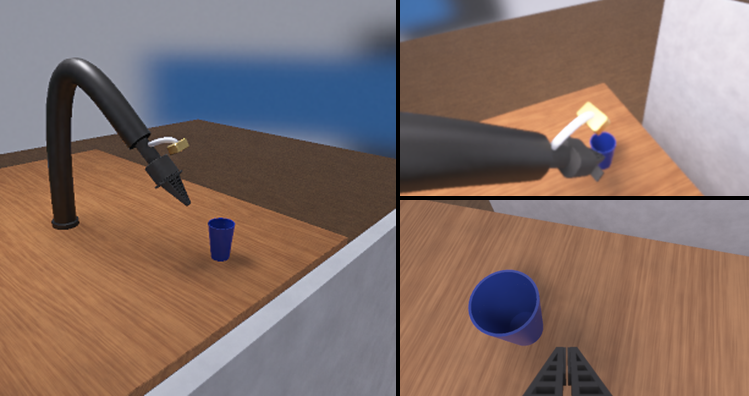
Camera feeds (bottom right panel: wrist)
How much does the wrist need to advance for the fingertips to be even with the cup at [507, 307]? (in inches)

6.5

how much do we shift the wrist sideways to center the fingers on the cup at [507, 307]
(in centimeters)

left 8.3

